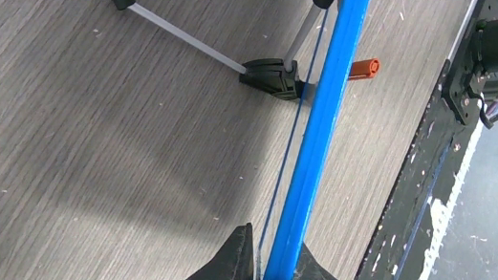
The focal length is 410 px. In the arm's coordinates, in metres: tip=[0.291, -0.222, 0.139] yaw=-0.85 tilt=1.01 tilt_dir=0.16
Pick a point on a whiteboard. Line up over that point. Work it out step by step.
Whiteboard: pixel (331, 90)
Going straight down, the gripper lands at: (128, 206)
Offset right in the picture ≈ -0.026 m (measured parallel to the ground, though from here the point appears right of the landing spot)
Offset up in the picture ≈ 0.043 m
Picture right, in the arm's axes = (cos(yaw), sin(yaw)) = (cos(-0.85), sin(-0.85)) = (0.660, -0.751)
Picture up, in the arm's axes = (-sin(yaw), cos(yaw)) = (0.751, 0.660)
Move = offset right * picture right + offset up * picture up = -0.026 * (0.660, -0.751) + 0.043 * (0.751, 0.660) = (0.015, 0.048) m
Goal = tip + move = (0.291, -0.222) + (0.015, 0.048) = (0.306, -0.174) m
Distance to move = sqrt(0.015^2 + 0.048^2) = 0.050 m
Already lined up (within 0.02 m)? 0.050 >= 0.02, so no
